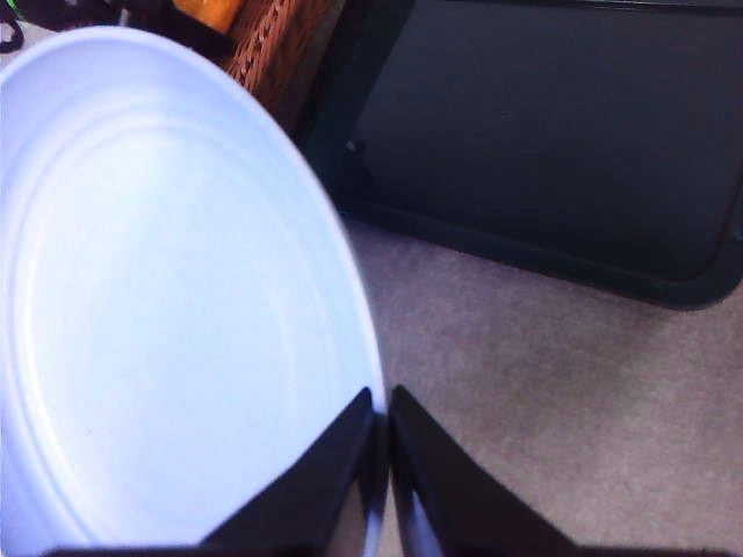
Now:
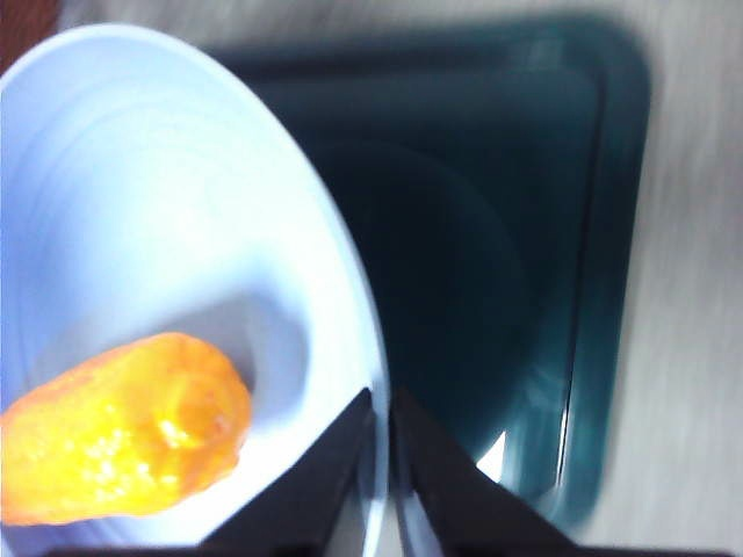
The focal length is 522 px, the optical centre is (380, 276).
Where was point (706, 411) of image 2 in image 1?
out of view
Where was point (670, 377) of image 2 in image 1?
out of view
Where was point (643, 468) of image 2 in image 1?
out of view
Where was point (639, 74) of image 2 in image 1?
out of view
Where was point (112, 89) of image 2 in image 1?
out of view
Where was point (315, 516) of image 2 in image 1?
on the gripper
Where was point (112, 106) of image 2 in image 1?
out of view
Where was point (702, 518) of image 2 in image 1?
out of view
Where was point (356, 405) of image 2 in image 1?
on the gripper
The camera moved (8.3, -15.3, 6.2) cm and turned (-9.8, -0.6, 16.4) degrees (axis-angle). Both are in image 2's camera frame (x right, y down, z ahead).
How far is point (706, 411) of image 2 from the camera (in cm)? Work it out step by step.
In image 1: out of view, so can't triangulate
Estimated depth ≈ 15.0 cm
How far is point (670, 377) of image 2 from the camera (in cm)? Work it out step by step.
In image 1: out of view, so can't triangulate
Estimated depth ≈ 15.4 cm
